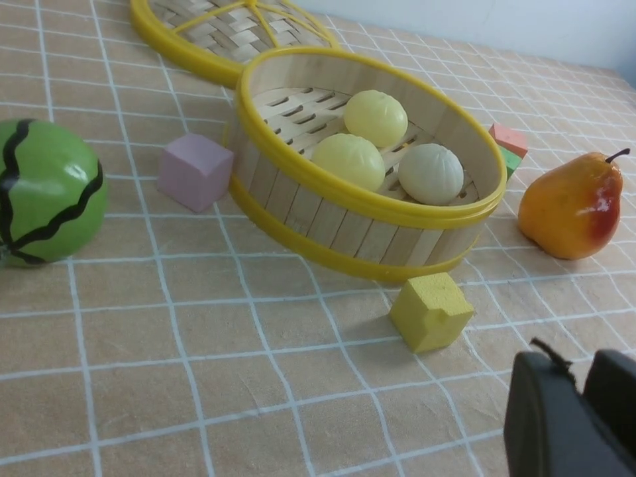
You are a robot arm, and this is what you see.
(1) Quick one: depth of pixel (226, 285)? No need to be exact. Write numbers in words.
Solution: Thirty-seven centimetres
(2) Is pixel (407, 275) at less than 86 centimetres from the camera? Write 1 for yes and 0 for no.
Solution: 1
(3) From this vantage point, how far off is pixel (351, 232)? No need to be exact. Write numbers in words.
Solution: Thirty-nine centimetres
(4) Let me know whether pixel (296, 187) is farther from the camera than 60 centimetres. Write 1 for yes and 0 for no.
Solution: 0
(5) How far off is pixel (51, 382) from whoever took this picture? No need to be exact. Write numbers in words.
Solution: Twenty-eight centimetres
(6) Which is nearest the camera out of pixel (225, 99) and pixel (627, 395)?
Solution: Pixel (627, 395)
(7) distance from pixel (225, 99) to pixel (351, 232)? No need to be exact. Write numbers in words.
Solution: Twenty-one centimetres
